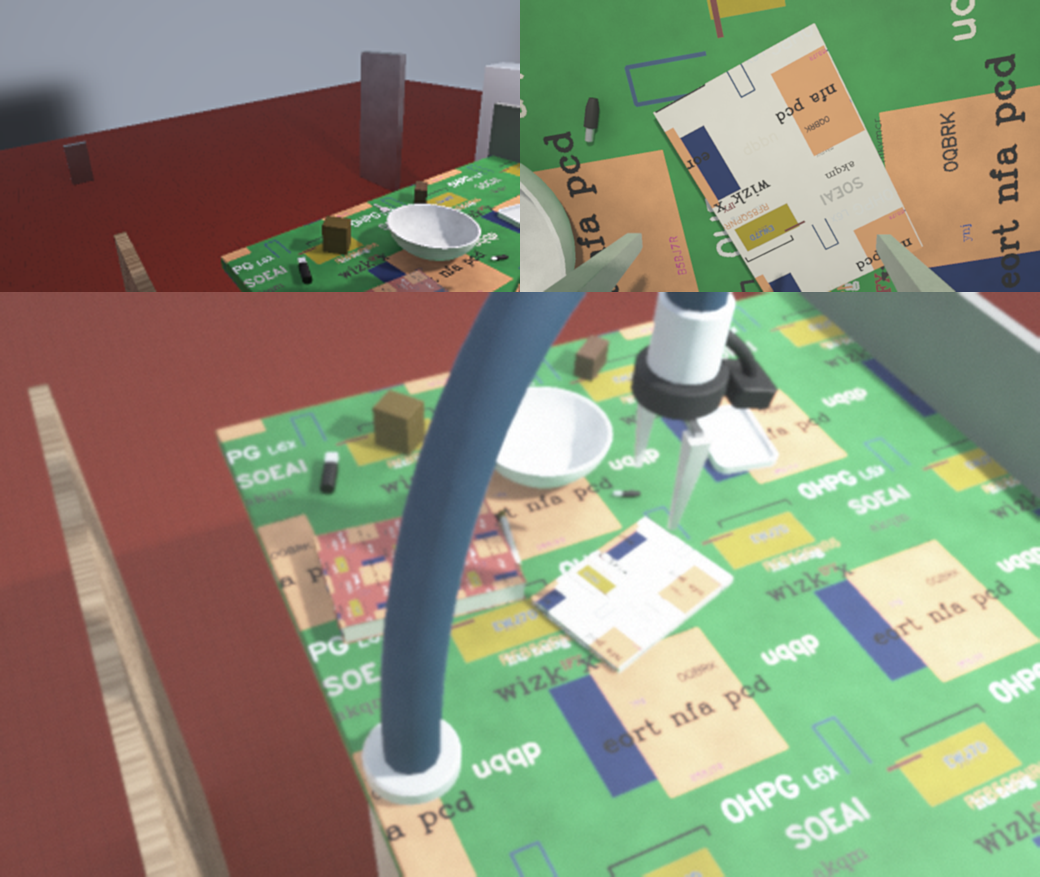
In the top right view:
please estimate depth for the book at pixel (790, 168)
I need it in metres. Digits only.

0.241

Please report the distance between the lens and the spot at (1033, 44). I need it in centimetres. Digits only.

23.3

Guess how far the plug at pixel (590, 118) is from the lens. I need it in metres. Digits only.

0.234

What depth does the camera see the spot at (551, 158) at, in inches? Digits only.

9.8

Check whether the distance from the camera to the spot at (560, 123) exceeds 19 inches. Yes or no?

no

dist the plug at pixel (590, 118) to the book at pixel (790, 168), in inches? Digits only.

5.7

